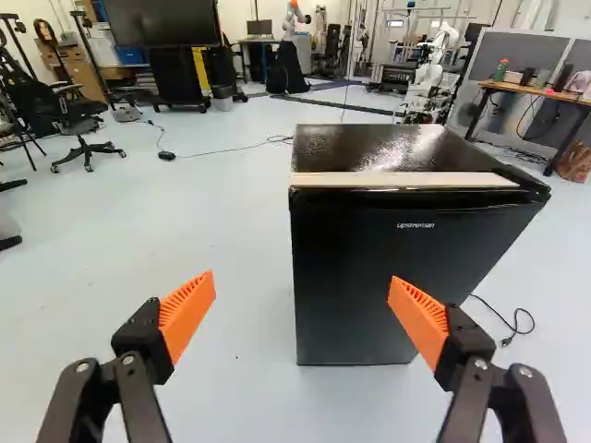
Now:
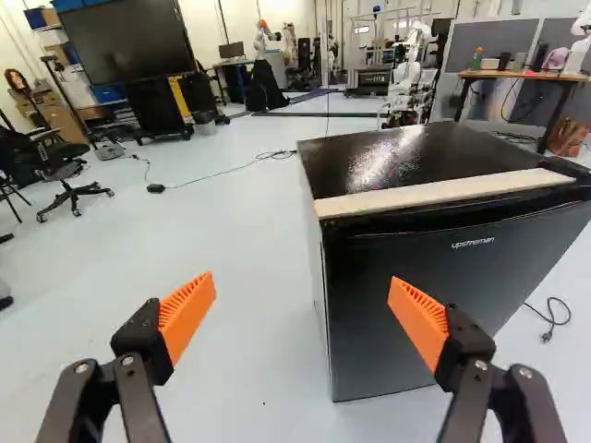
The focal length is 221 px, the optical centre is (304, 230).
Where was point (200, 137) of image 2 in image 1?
[216, 112]
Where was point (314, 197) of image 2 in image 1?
[292, 170]
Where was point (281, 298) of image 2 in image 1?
[267, 271]
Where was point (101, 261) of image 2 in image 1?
[107, 216]
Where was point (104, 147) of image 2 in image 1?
[122, 109]
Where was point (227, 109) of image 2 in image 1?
[247, 87]
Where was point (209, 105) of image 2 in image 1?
[229, 81]
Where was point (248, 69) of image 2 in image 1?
[274, 49]
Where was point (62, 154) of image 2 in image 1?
[81, 110]
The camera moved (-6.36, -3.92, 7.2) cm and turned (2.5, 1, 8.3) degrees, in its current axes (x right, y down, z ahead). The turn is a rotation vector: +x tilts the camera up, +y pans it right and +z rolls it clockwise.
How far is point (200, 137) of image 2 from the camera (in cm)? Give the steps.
Same point in image 1: (216, 112)
Lens distortion: small
With the camera's turn undone = (216, 112) rotated by (-2.5, -1, -8.3) degrees = (198, 137)
Disparity in x = 198 - 200 = -2 px, too small to triangulate
Depth by eye ≈ 382.2 cm
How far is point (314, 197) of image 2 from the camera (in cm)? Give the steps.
Same point in image 1: (292, 170)
Lens distortion: small
With the camera's turn undone = (292, 170) rotated by (-2.5, -1, -8.3) degrees = (281, 183)
Disparity in x = 281 - 314 = -33 px
Pixels from centre = 281 - 304 = -23 px
Depth = (focal length · move right - pixels from centre · move ahead) / disparity = (221 · (-6.36) - (-23) · 7.2) / (-33) = (-1405.56 - (-165.6)) / (-33) = -1239.96 / (-33) = 37.6 cm
